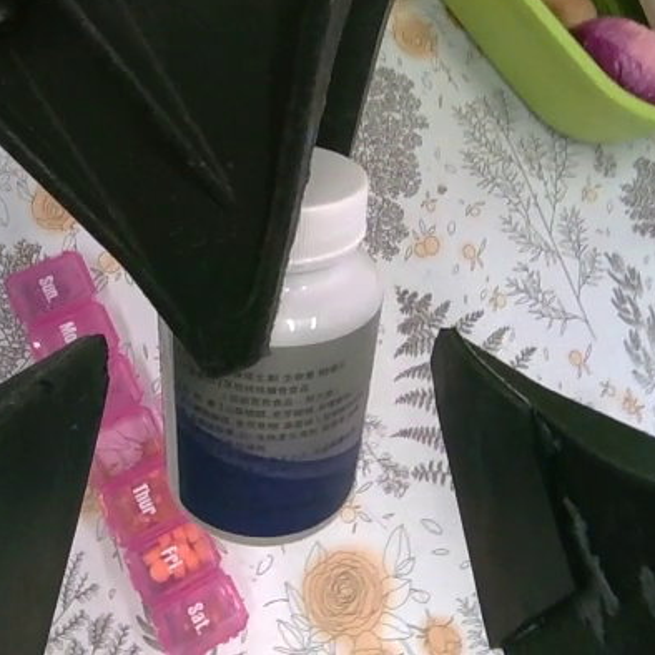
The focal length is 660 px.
Tell me the distance from the camera to the organiser at pixel (193, 599). Reply in plain English.
The depth is 29.6 cm.
Depth to the white cap, please. Reply in plain English.
It's roughly 12.4 cm from the lens.
How far is the white cap displaced sideways from the gripper fingers? Reply in plain English.
1.2 cm right.
